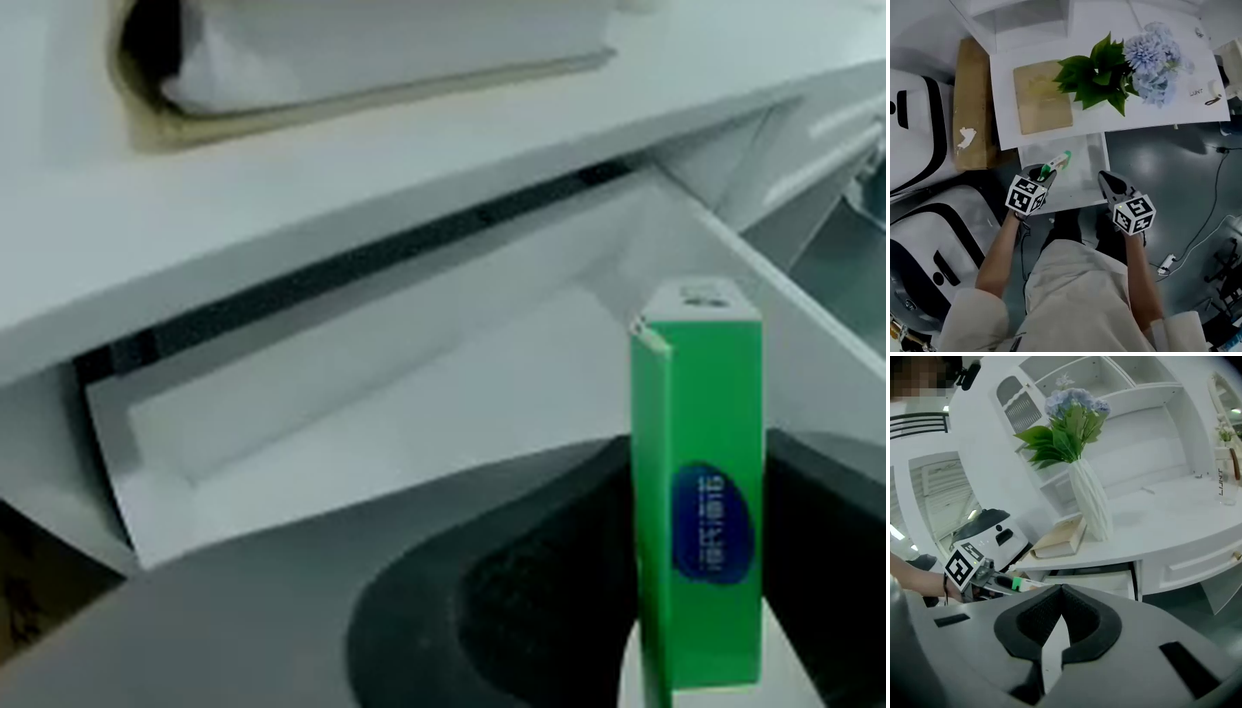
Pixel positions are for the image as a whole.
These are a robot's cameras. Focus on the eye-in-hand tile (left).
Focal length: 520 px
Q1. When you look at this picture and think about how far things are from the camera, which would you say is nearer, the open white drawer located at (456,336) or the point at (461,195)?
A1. point at (461,195)

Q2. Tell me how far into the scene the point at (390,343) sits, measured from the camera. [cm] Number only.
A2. 29.4

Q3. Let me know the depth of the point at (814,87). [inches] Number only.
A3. 8.7

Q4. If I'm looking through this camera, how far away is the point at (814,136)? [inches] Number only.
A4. 11.9

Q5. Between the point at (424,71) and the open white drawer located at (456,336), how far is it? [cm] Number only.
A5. 19.7

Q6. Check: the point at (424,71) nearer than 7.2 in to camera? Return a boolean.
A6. True

